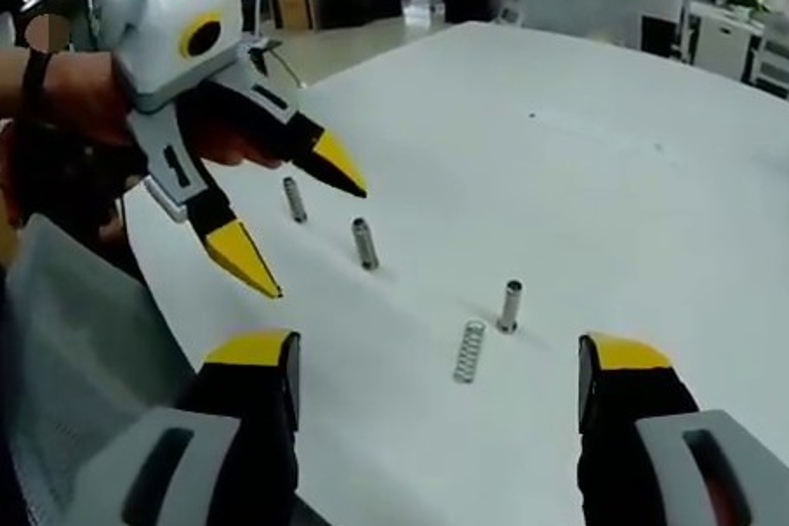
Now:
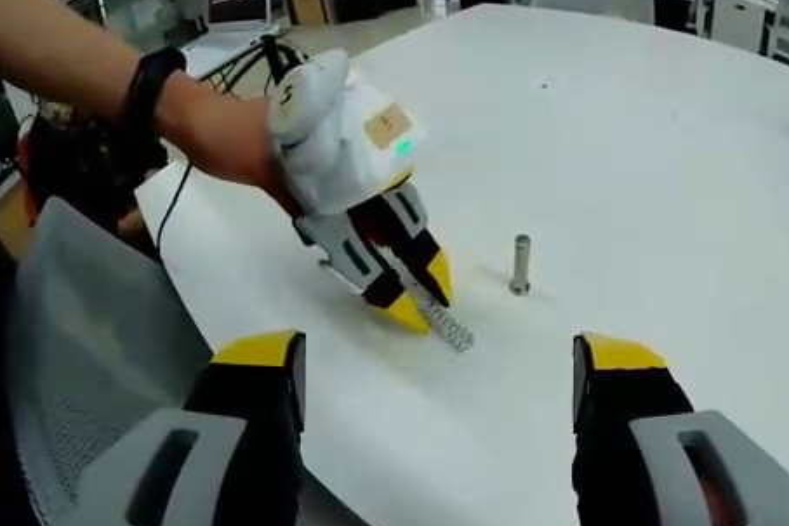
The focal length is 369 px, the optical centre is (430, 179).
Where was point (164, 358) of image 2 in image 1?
[150, 384]
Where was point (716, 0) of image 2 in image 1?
[702, 23]
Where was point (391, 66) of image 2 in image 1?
[378, 85]
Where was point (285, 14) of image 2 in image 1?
[271, 18]
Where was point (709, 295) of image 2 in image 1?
[689, 335]
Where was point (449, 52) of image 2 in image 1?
[436, 73]
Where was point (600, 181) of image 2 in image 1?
[586, 218]
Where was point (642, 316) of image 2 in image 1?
hidden
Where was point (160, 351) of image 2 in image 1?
[147, 377]
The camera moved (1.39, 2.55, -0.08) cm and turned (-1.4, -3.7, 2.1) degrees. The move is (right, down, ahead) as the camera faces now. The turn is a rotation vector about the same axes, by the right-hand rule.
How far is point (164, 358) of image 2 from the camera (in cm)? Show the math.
Match in image 1: (150, 384)
Lens distortion: too large to triangulate
Estimated depth ≈ 25.8 cm
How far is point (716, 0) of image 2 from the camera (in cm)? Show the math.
Match in image 1: (702, 23)
Lens distortion: too large to triangulate
Estimated depth ≈ 183.3 cm
